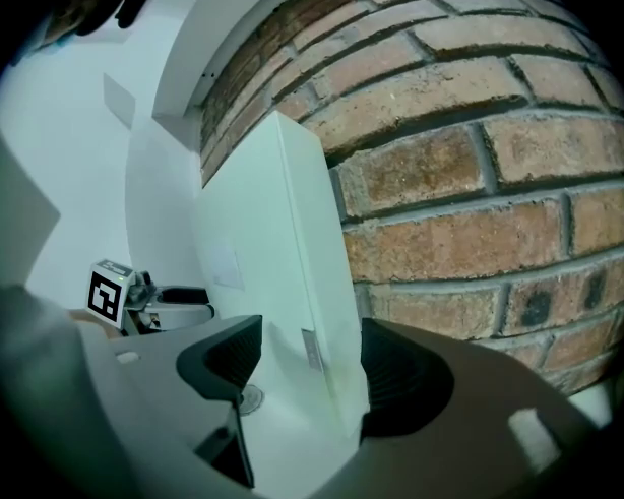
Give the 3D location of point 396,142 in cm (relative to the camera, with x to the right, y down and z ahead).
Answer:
(6.4, -8.0, 9.2)

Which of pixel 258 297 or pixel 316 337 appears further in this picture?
pixel 258 297

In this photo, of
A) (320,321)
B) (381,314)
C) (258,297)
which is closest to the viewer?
(320,321)

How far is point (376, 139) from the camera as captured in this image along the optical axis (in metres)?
0.10

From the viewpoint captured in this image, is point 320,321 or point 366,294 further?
point 366,294

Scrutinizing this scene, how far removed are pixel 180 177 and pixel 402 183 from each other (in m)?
0.47

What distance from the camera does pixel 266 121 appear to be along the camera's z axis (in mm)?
85

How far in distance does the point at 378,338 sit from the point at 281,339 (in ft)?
0.23

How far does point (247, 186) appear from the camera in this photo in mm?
97

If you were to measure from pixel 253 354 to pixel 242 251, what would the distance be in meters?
0.07

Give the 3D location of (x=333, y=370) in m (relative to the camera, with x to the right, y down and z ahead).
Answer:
(0.015, 0.083, 0.090)

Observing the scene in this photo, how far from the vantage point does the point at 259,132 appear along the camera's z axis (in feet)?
0.28

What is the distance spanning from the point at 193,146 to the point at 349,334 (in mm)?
540

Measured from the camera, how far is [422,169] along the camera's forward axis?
8.7cm

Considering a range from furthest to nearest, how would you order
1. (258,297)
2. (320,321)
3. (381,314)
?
(381,314), (258,297), (320,321)

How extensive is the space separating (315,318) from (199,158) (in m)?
0.49

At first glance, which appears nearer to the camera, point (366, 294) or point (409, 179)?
point (409, 179)

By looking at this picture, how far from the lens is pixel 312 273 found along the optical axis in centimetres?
8.5

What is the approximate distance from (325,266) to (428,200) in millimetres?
86

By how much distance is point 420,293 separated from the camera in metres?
0.10

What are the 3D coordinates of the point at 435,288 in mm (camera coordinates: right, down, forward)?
(94, 30, 97)

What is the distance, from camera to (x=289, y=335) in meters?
0.10

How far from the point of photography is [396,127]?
0.09 meters
